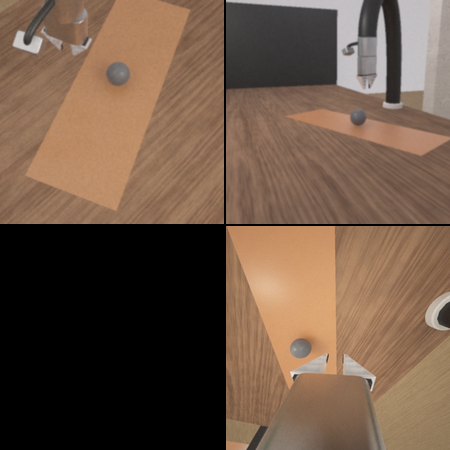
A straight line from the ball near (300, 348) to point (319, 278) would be 169 millimetres long.
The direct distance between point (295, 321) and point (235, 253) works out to 172 millimetres.
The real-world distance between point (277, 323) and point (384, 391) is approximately 466 millimetres.
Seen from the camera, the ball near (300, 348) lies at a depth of 229 millimetres.
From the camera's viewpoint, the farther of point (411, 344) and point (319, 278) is point (411, 344).
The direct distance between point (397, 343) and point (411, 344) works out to 42 millimetres.
